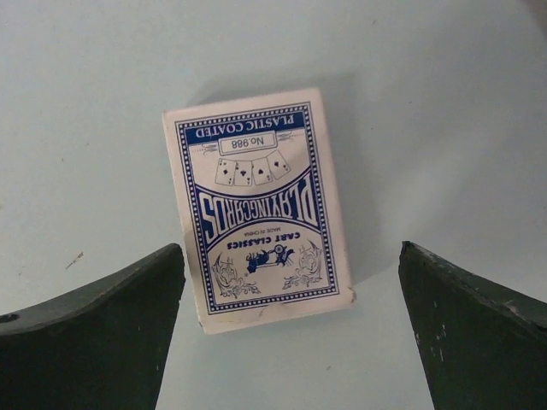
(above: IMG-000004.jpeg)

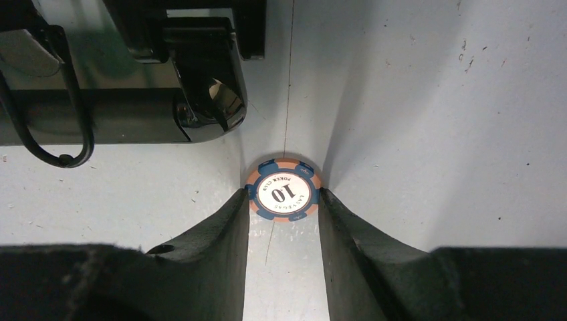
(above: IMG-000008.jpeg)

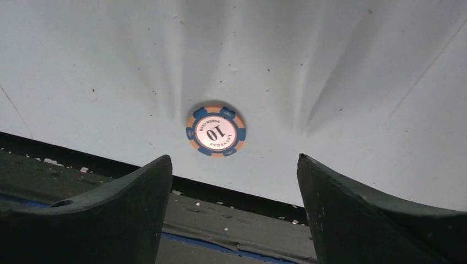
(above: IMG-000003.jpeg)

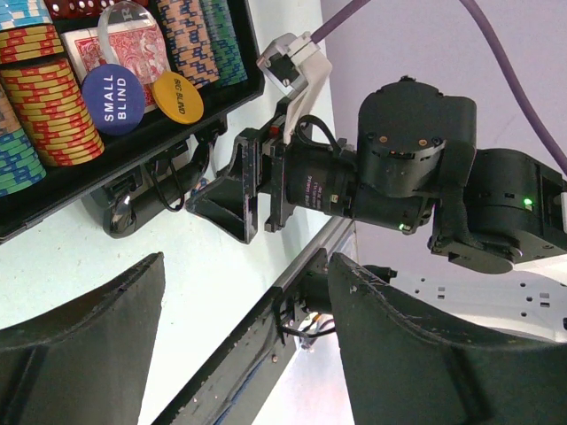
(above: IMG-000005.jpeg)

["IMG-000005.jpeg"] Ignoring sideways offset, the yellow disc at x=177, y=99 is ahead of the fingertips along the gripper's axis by 187mm.
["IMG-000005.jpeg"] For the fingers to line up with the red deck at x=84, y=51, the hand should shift 107mm left.
